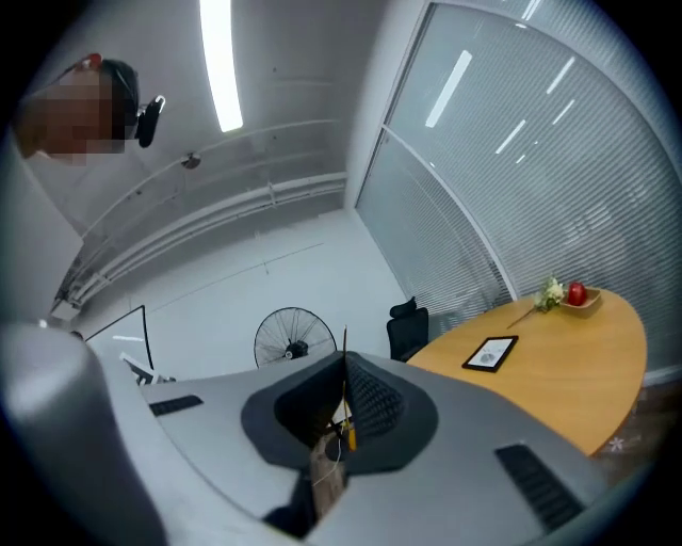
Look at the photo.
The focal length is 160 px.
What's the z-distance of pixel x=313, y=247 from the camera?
Approx. 6.6 feet
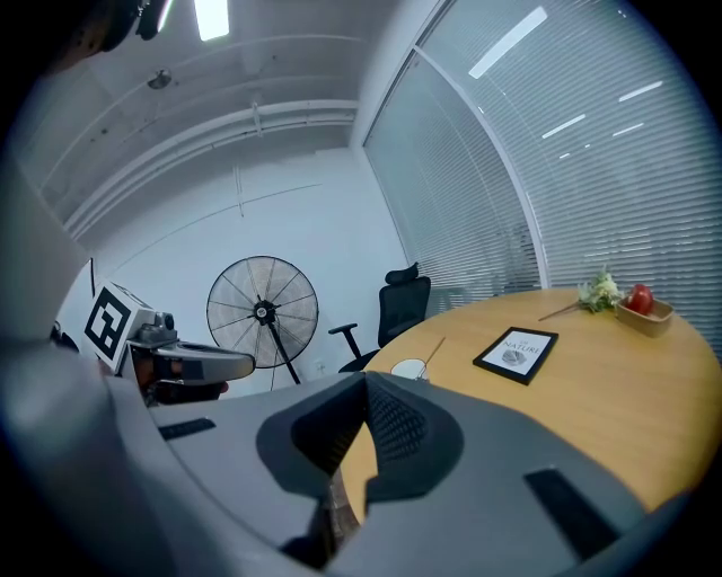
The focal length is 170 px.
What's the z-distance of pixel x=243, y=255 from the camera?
Approx. 4.4 feet
